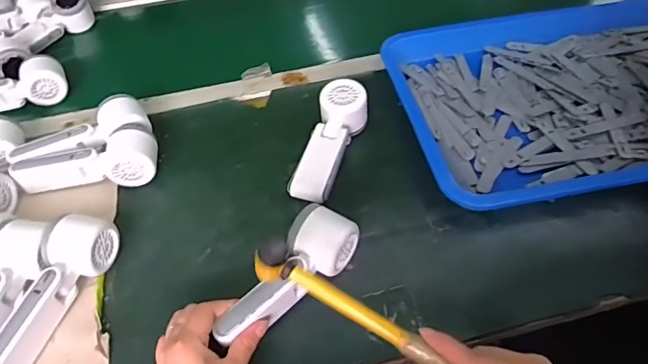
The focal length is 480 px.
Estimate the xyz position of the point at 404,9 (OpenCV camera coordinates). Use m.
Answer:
(0.191, -0.413, 1.142)

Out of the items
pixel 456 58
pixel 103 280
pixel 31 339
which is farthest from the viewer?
pixel 456 58

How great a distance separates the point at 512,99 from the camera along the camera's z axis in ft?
2.08

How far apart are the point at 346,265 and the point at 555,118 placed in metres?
0.34

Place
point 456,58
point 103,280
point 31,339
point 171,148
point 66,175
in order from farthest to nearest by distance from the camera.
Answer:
point 456,58
point 171,148
point 66,175
point 103,280
point 31,339

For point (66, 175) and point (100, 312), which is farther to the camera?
point (66, 175)

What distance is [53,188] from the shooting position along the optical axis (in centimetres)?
56.6

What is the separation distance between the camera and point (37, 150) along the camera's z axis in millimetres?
571

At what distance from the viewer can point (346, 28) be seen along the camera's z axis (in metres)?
1.26

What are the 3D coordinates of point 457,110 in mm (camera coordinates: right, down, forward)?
(170, -91, 614)

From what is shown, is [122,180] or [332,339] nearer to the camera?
[332,339]

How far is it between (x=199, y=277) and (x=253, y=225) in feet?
0.27

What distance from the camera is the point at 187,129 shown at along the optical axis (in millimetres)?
639

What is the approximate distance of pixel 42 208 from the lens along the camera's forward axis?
555 millimetres

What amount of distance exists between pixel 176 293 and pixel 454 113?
1.306 ft

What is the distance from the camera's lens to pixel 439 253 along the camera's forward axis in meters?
0.50

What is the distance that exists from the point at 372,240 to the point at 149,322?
240mm

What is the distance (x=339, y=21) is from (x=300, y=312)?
0.97 m

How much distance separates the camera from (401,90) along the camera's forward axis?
0.63m

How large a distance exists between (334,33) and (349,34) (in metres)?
0.04

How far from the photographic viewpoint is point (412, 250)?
499 mm

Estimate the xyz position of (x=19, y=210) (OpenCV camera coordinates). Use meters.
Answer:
(-0.364, 0.035, 0.554)

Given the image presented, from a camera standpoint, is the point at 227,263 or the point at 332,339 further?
the point at 227,263
